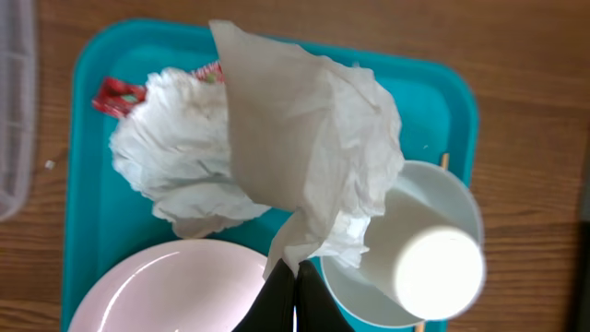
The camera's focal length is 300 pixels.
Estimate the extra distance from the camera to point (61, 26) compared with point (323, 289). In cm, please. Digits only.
14.2
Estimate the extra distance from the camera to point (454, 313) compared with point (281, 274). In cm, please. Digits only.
9.4
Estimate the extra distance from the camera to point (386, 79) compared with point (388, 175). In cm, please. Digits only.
13.0
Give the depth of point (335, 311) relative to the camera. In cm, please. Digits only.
6.2
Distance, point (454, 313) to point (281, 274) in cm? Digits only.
14.6
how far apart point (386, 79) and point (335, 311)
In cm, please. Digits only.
21.5
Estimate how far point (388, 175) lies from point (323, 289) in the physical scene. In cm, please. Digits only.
5.5
